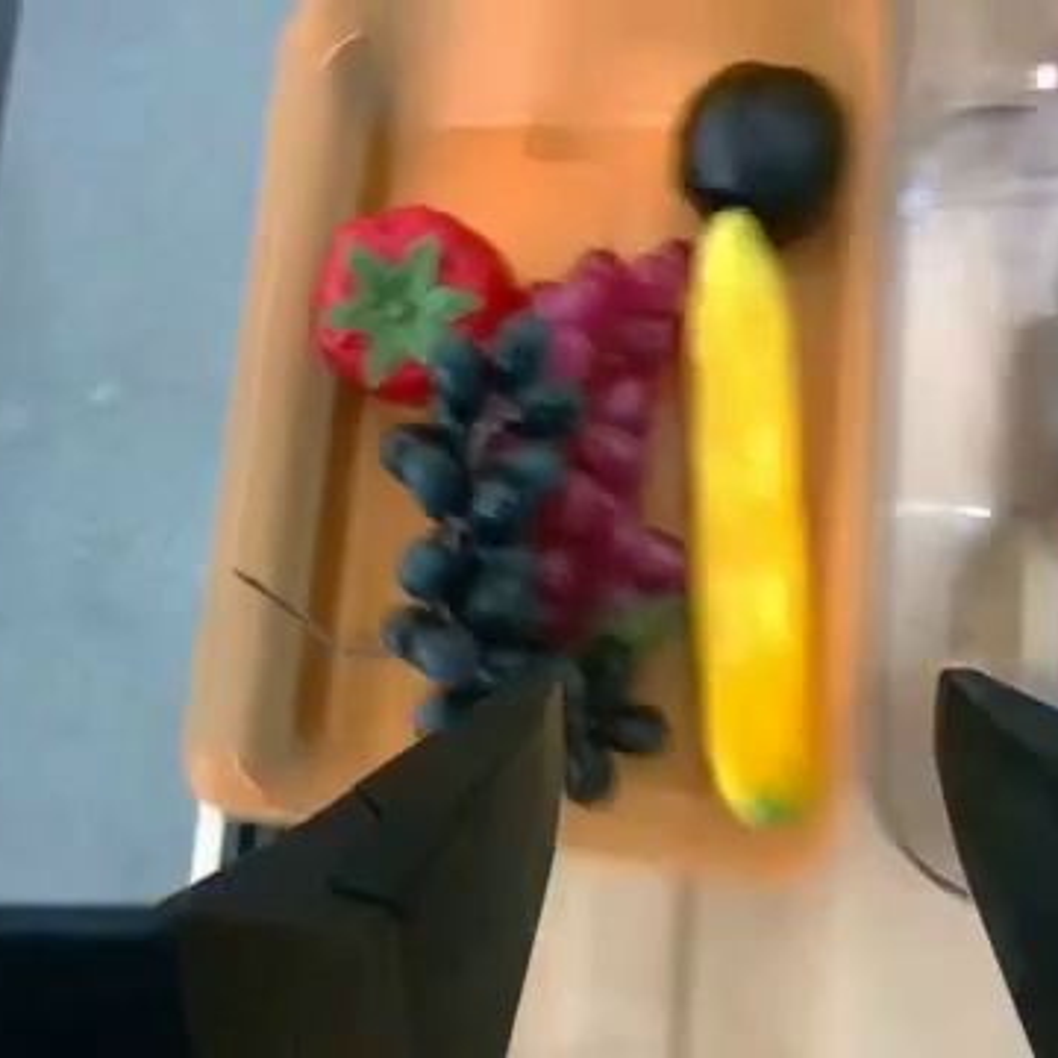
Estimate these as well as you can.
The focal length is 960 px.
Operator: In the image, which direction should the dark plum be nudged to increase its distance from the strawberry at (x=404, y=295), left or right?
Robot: Right
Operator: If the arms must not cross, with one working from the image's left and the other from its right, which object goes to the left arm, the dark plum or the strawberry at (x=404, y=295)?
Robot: The strawberry
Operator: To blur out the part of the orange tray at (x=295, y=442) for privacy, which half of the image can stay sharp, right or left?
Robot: Right
